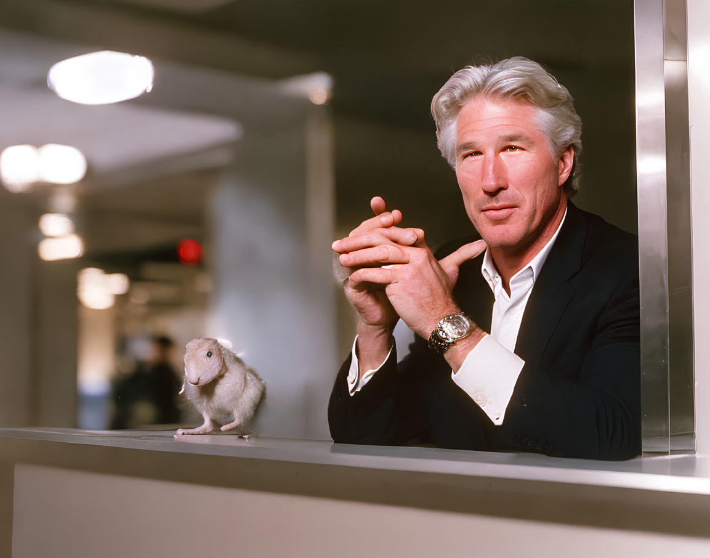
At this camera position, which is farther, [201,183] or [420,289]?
[201,183]

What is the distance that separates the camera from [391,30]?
1.37 m

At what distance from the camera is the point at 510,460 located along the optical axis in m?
1.12

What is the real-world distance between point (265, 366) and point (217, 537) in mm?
410

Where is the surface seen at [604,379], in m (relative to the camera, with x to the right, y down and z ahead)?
(0.40, 0.16, 1.12)

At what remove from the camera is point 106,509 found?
6.00 ft

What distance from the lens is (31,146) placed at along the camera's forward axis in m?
2.12

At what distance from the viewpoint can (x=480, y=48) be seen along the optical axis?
4.11ft

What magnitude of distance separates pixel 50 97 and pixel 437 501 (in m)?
1.60

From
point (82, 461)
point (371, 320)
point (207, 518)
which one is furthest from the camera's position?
point (82, 461)

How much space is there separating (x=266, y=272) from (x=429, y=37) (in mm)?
610

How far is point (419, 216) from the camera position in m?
1.32

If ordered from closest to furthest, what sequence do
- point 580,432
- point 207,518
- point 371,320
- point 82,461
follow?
point 580,432
point 371,320
point 207,518
point 82,461

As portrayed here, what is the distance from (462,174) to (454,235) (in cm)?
11

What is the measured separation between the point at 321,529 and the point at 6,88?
5.46ft

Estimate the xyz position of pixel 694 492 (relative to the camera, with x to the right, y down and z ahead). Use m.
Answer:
(0.46, 0.29, 0.94)

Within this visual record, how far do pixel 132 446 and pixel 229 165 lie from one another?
0.69 meters

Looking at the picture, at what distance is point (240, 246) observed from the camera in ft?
5.36

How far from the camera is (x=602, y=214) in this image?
1.16 meters

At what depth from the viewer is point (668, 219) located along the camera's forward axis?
3.66ft

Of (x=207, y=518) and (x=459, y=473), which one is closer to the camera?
(x=459, y=473)

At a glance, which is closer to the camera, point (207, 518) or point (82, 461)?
point (207, 518)

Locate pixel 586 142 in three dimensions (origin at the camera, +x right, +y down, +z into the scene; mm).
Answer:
(387, -228, 1163)
